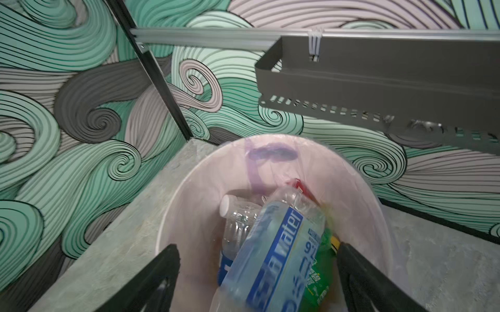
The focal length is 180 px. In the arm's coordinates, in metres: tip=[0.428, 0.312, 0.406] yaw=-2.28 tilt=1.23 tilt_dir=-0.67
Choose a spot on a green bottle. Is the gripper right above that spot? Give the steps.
Green bottle: pixel (320, 281)
Where the gripper would land: below the picture
Error right in the picture ≈ 0.073 m
Error up in the picture ≈ 0.023 m
Picture right, in the arm's axes = (cos(yaw), sin(yaw)) = (cos(-2.28), sin(-2.28)) = (-0.651, -0.759)
Picture up, in the arm's axes = (-sin(yaw), cos(yaw)) = (0.759, -0.651)
Move = error right × picture right + error up × picture up = 0.073 × (-0.651, -0.759) + 0.023 × (0.759, -0.651) = (-0.030, -0.070) m
New position = tip + move = (0.428, 0.312) + (-0.030, -0.070) = (0.398, 0.242) m
Length of the move = √((-0.030)² + (-0.070)²) = 0.076 m
Lined up (within 0.02 m)? 0.076 ≥ 0.02, so no
